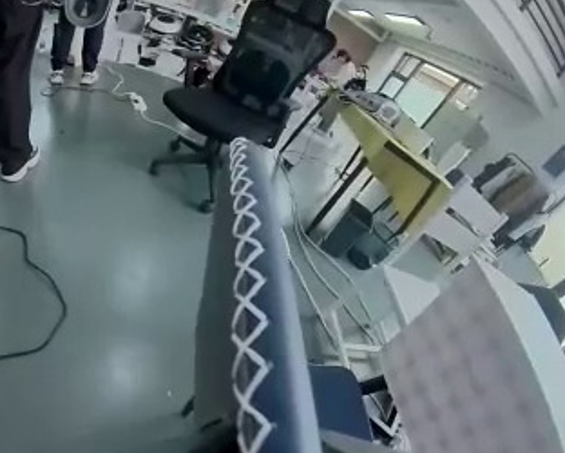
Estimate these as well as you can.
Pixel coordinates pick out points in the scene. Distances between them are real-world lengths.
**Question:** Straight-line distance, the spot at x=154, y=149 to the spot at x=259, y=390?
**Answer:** Approx. 186.6 cm.

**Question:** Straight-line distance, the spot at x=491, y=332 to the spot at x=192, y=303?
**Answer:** Approx. 95.7 cm.

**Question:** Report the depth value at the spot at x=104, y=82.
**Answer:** Approx. 214.5 cm.

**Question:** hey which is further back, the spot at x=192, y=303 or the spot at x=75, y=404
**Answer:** The spot at x=192, y=303.

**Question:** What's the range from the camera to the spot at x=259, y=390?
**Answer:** Approx. 6.3 cm.

